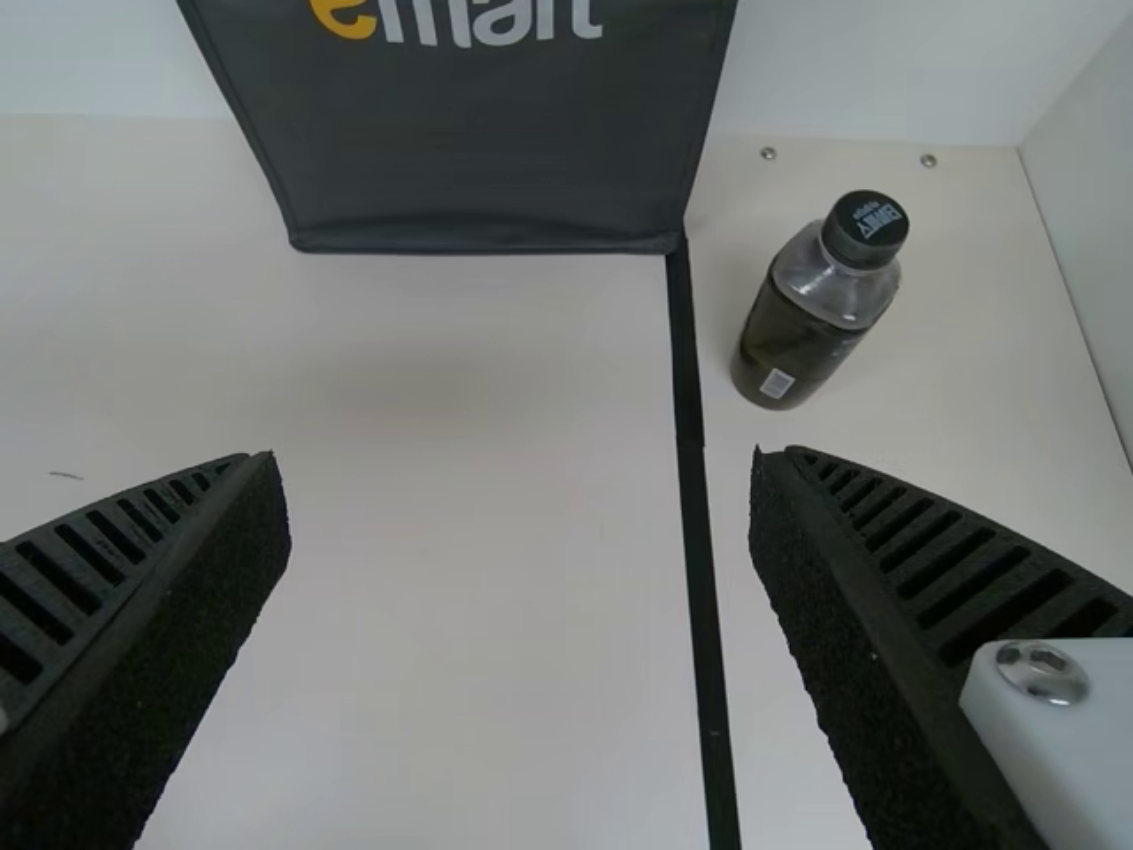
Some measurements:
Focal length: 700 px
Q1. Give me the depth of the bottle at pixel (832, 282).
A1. The camera is 36.9 centimetres from the bottle at pixel (832, 282).

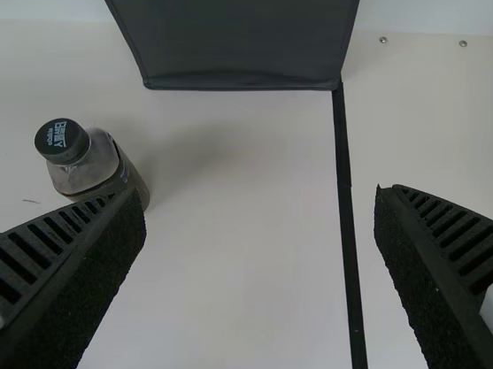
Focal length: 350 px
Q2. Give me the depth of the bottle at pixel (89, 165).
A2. The camera is 32.5 centimetres from the bottle at pixel (89, 165).

